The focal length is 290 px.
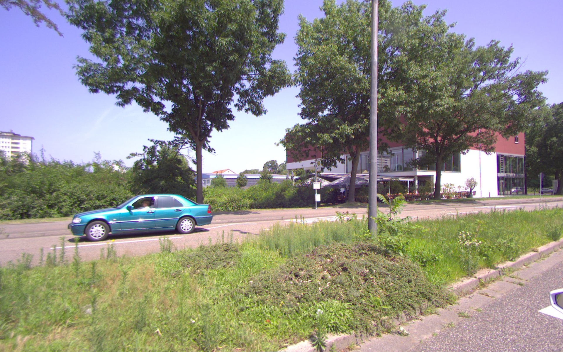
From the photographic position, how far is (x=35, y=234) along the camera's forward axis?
10351mm

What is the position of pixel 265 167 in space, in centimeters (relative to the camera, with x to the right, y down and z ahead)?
(-301, -171, 4721)

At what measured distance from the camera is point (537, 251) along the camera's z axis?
5.94 m

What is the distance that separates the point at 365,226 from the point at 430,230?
151 cm

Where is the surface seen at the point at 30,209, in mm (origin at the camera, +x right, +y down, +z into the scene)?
(-15984, 1880, 18252)

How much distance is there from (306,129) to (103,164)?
17.6 m

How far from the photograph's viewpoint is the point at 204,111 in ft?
51.2

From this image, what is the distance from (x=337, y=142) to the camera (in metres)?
21.8

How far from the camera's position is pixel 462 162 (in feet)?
148

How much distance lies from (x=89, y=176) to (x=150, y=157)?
6621mm

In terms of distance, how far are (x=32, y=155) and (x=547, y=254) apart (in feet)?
116

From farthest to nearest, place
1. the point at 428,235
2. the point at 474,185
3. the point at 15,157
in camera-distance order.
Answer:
the point at 474,185 → the point at 15,157 → the point at 428,235

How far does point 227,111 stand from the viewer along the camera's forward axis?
16457 millimetres

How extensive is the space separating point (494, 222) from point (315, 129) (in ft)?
49.2

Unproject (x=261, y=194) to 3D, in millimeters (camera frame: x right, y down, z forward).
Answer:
(-2363, 1752, 31188)

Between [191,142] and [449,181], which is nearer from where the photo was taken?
[191,142]

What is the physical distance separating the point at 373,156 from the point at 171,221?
7329mm

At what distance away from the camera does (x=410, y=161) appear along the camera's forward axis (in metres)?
30.7

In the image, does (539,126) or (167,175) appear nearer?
(167,175)

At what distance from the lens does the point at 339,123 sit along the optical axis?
20168mm

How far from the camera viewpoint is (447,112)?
23.1 metres

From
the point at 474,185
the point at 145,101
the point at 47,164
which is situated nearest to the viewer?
the point at 145,101

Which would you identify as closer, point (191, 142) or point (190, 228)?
point (190, 228)
